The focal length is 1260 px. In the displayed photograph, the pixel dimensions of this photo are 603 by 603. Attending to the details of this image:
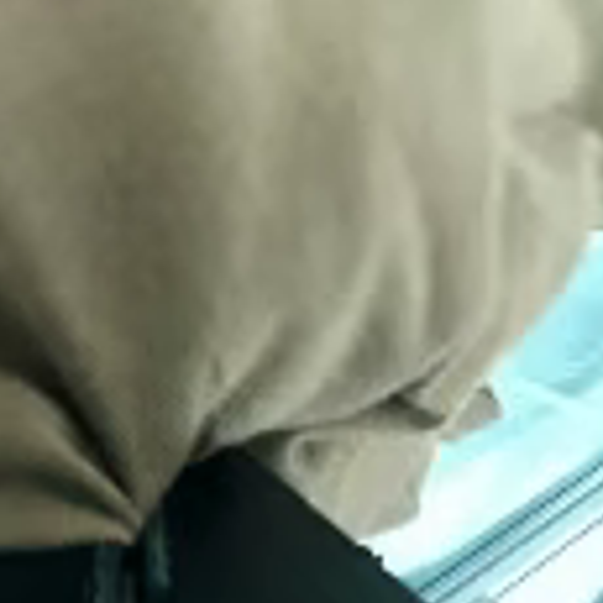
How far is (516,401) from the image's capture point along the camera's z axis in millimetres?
454

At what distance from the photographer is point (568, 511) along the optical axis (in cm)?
52.7

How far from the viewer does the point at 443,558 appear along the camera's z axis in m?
0.472

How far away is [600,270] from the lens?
450 mm
